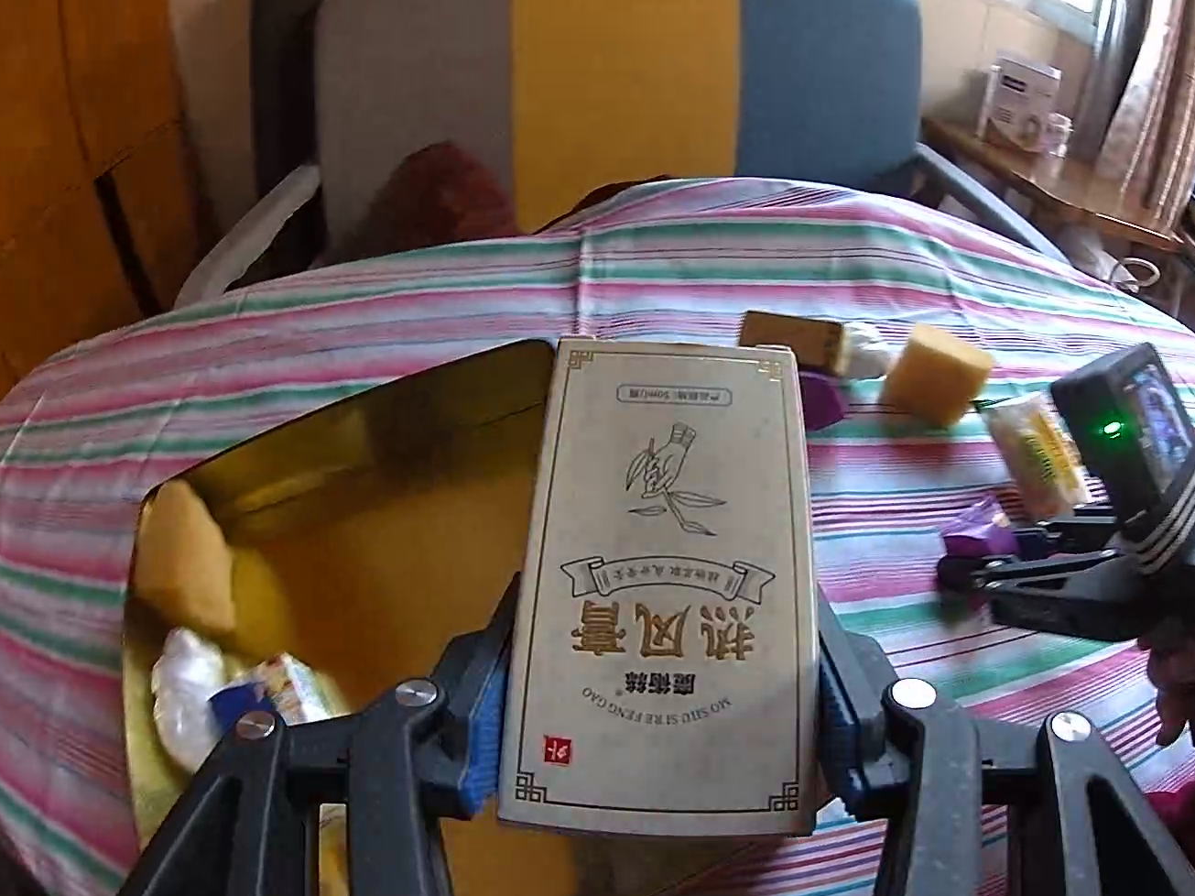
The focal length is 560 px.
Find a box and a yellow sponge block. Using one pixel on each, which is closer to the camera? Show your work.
Box: at (661, 693), depth ≈ 8.5 cm
Yellow sponge block: at (940, 371), depth ≈ 34.7 cm
Comparison: 8.5 < 34.7
Closer: box
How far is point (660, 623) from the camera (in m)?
0.090
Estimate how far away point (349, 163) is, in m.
0.814
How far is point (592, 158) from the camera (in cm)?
87.6
